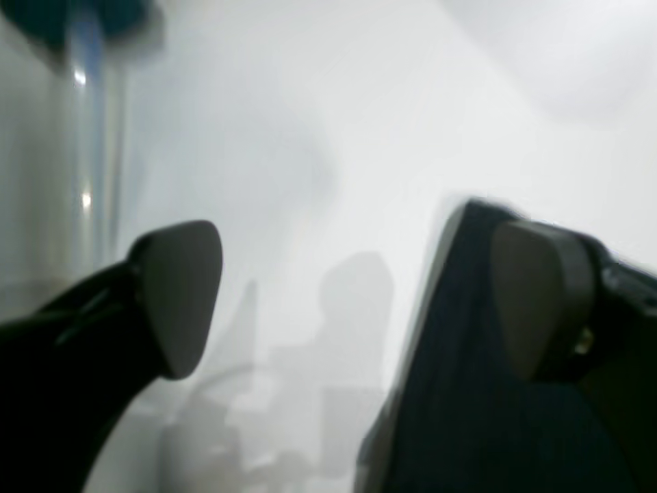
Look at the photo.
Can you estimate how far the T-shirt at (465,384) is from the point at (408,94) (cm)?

Close to 15.6 cm.

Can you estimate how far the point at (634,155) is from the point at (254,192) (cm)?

Close to 21.2 cm.

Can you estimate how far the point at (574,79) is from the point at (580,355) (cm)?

Close to 20.1 cm.

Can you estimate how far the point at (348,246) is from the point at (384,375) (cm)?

Close to 6.6 cm.

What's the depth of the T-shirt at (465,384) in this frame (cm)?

It's roughly 18.5 cm from the lens.

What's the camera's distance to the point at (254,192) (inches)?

Its depth is about 7.5 in.

